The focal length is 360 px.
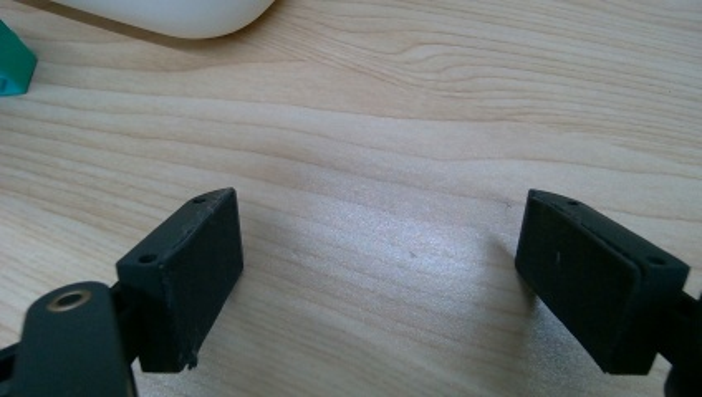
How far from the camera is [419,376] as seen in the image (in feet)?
0.291

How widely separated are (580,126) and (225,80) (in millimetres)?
128

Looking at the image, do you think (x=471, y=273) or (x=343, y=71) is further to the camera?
(x=343, y=71)

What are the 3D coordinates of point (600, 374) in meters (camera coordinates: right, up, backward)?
(0.062, -0.044, -0.089)

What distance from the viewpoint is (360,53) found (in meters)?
0.140

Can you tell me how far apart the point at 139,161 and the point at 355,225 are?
73 mm

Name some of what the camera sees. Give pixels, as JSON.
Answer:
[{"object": "teal brick", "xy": [12, 62]}]

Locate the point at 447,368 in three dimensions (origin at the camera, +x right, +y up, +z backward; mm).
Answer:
(24, -42, -90)

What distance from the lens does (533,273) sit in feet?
0.286

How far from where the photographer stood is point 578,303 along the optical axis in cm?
7.1

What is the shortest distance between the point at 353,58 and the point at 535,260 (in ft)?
0.320

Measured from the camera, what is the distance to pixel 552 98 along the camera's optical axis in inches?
5.13

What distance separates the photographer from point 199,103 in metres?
0.128

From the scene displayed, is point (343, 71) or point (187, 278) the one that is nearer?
point (187, 278)

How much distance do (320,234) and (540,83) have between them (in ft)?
0.328

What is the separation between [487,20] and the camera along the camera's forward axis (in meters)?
0.150

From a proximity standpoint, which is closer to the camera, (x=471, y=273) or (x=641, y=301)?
(x=641, y=301)

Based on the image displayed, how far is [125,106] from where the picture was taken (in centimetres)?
12.7
